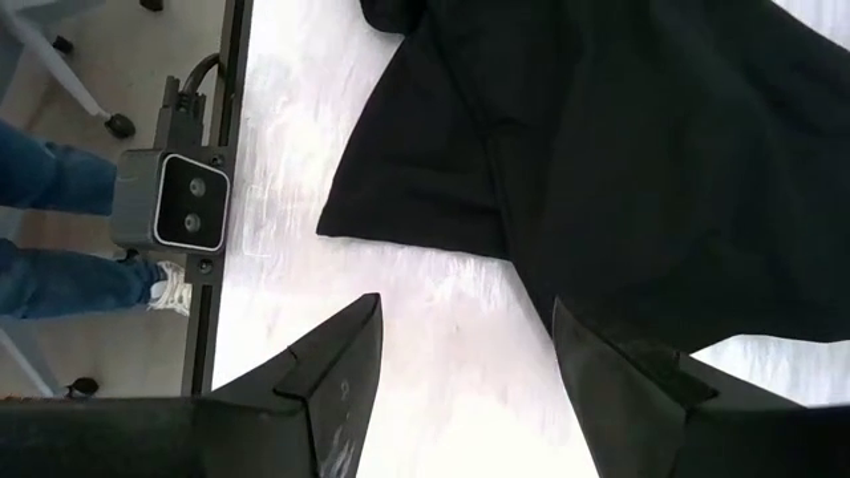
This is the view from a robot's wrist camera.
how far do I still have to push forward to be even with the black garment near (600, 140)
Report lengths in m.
0.118 m.
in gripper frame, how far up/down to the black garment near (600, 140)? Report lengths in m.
Up by 0.028 m.
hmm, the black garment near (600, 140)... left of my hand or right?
Right.
